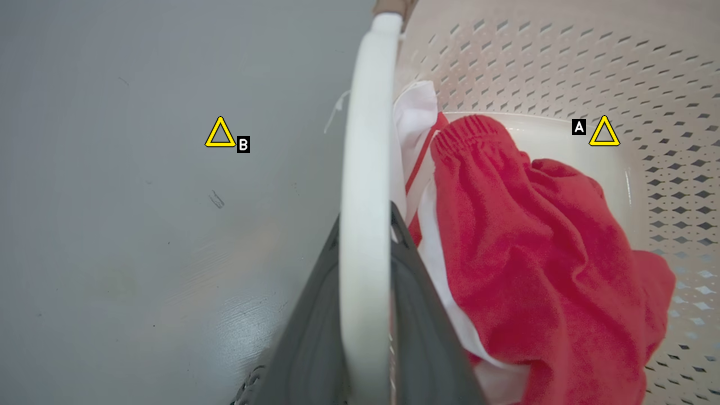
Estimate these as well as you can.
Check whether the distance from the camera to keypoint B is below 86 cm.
Yes.
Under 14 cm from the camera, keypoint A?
No.
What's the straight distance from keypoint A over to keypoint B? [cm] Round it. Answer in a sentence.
It's about 44 cm.
